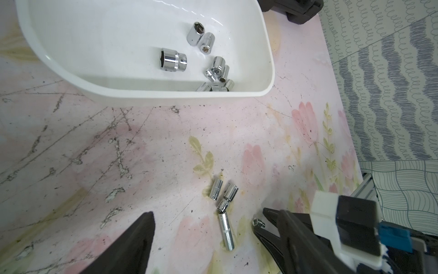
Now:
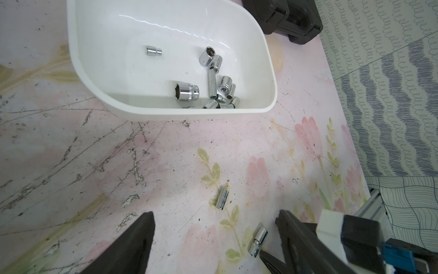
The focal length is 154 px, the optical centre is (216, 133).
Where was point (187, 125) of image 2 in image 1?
[176, 111]
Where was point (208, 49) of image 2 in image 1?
[196, 25]
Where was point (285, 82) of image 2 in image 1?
[283, 65]
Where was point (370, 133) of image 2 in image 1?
[366, 119]
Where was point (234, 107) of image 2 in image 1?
[228, 90]
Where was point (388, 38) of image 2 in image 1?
[390, 18]
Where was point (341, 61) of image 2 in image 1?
[340, 43]
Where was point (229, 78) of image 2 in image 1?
[222, 59]
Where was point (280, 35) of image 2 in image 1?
[278, 13]
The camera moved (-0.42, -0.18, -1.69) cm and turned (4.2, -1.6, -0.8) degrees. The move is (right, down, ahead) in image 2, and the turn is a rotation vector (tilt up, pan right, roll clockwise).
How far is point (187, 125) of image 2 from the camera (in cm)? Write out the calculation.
Match in image 1: (176, 111)
Lens distortion: small
Corrected for the turn = (176, 111) rotated by (-4.2, 1.6, 0.8) degrees = (181, 122)
Parallax in x = 181 - 187 = -6 px, too small to triangulate
Depth ≈ 22.8 cm
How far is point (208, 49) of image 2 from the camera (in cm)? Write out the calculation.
Match in image 1: (196, 25)
Lens distortion: small, but non-square pixels can throw off triangulation
Depth ≈ 24.3 cm
